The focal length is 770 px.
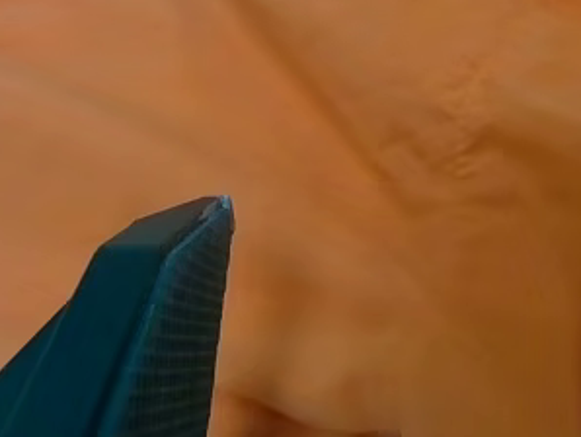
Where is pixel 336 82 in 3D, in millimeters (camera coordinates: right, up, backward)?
(10, 30, -167)

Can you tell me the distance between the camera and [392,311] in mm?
143

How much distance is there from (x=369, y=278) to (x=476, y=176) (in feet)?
0.093

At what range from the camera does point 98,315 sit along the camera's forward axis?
7.4 centimetres

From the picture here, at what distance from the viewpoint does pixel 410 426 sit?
0.133 metres

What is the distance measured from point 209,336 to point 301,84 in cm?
9.2

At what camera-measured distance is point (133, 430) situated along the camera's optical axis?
0.231 ft

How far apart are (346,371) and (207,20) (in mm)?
106

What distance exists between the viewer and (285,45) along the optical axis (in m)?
0.181

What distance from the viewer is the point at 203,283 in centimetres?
9.3

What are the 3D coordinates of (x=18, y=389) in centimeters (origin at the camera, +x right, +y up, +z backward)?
(-2.2, -1.4, -6.9)

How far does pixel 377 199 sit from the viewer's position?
15.6cm

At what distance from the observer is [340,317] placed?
0.481ft

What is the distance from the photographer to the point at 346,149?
6.48 inches

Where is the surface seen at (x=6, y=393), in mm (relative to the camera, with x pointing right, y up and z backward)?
(-23, -14, -68)

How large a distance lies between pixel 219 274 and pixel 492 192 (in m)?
0.065

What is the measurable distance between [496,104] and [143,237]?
0.283 feet
